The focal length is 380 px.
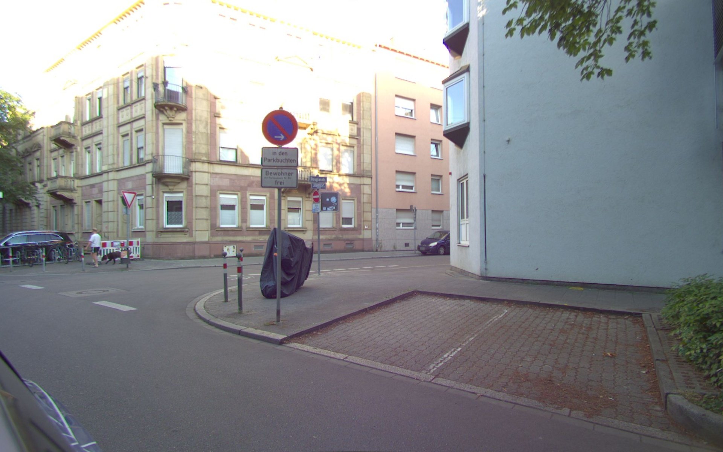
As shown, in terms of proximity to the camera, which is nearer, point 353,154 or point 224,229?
point 224,229

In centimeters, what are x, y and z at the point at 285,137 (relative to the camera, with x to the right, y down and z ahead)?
(-114, -137, 609)

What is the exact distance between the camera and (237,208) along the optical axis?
840 inches

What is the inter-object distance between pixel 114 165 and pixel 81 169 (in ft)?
17.3

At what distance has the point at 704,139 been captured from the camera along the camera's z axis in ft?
24.6

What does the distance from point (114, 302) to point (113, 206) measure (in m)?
17.3

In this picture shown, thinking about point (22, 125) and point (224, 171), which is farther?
point (22, 125)

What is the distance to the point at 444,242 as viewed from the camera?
2467cm

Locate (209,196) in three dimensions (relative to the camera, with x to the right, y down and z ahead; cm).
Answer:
(-793, -151, 2033)

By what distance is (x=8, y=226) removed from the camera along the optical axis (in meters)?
35.2

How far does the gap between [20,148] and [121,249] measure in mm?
24821

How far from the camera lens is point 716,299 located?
423 cm

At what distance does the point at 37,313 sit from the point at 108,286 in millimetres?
3887

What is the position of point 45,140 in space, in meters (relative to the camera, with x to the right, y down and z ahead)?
(-24.33, -6.39, 29.45)

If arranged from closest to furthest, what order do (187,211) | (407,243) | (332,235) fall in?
(187,211) → (332,235) → (407,243)

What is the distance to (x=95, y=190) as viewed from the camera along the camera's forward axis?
24344mm

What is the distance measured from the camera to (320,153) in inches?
958

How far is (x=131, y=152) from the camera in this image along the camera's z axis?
844 inches

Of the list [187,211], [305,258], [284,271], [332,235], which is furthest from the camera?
[332,235]

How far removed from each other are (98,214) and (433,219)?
77.0 feet

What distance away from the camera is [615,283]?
8.29 m

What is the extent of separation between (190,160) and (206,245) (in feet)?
14.5

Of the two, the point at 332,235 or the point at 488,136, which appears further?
the point at 332,235
